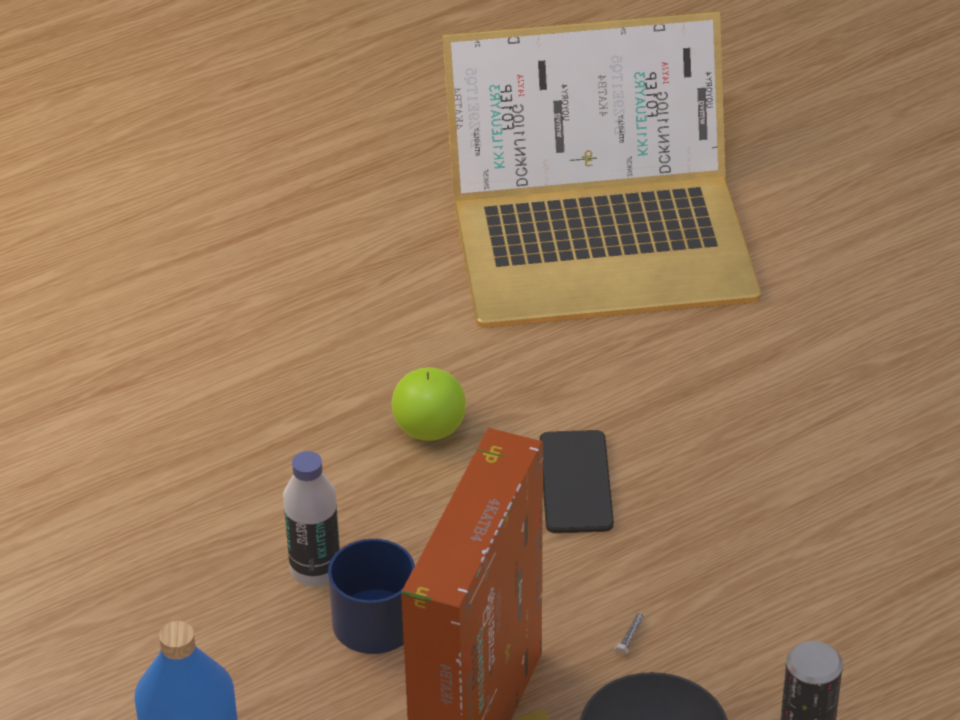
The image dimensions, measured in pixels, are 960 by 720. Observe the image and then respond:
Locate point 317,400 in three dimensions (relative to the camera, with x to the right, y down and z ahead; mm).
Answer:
(-181, 45, 2973)

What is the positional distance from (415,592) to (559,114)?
3.222 ft

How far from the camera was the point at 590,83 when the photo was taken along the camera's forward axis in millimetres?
3179

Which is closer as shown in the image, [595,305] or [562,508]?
[562,508]

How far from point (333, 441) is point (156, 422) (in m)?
0.20

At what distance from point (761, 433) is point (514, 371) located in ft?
0.95

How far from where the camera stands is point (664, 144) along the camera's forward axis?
10.542 ft

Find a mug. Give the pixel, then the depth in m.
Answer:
(369, 594), 2.753 m

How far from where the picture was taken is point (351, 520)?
2836mm

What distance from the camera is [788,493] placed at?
112.50 inches

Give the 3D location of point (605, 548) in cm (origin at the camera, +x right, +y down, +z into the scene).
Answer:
(13.1, 19.8, 280.2)

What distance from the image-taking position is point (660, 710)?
2627 mm

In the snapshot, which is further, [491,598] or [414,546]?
[414,546]

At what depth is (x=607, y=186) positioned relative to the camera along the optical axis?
322.3cm

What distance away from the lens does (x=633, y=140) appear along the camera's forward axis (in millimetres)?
3207

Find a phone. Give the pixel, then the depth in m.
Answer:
[576, 482], 2.862 m

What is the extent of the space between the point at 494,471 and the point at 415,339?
0.60 metres

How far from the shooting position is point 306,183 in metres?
3.25

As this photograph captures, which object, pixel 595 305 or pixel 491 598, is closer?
pixel 491 598
